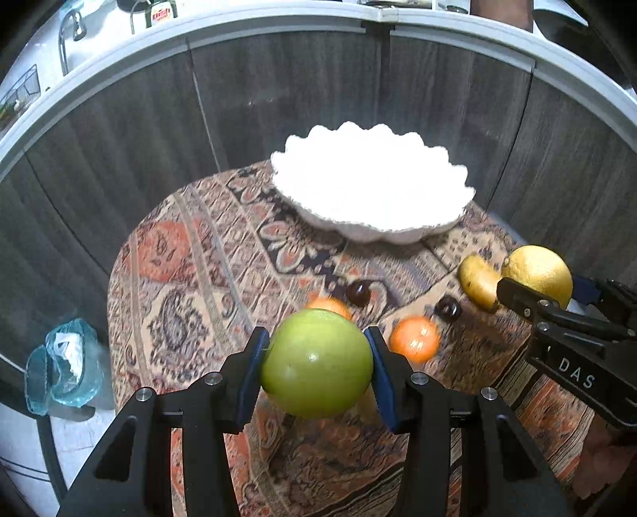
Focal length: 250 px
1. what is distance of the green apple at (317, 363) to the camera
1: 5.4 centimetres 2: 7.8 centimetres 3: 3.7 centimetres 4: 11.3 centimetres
2
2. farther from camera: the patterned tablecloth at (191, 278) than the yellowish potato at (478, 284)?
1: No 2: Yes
2
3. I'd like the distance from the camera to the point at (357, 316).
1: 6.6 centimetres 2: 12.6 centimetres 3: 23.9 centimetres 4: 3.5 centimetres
3
